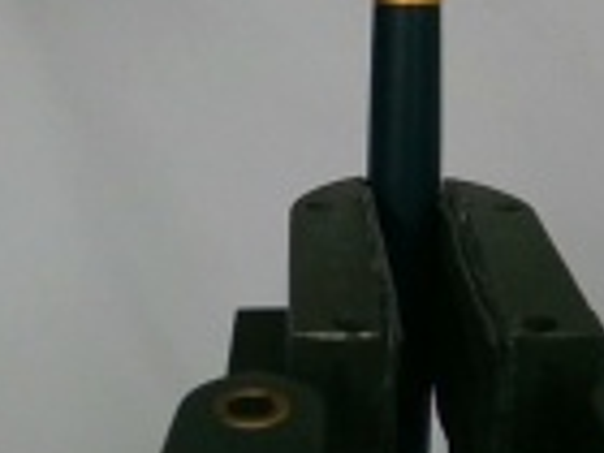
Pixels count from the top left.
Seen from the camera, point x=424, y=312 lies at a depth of 8.7 centimeters.
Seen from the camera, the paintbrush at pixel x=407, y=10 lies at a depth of 8.2 centimeters.
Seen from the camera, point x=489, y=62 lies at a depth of 25.0 centimeters.
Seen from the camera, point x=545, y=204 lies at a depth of 22.7 centimeters.
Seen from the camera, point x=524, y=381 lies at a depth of 7.0 centimeters.
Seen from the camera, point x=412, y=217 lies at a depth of 8.6 centimeters.
